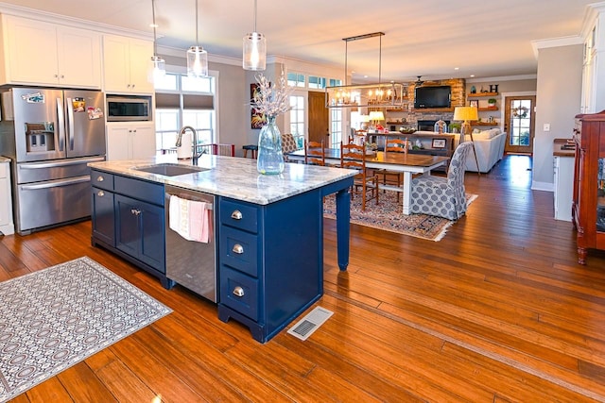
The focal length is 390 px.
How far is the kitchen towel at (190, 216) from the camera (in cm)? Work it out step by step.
Edge pixels: (190, 199), (190, 241)
True size ≈ 27.5 cm
Apparent size = 241 - 199 = 42 px
Depth = focal length · true size / apparent size = 390 · 27.5 / 42 = 255.4 cm
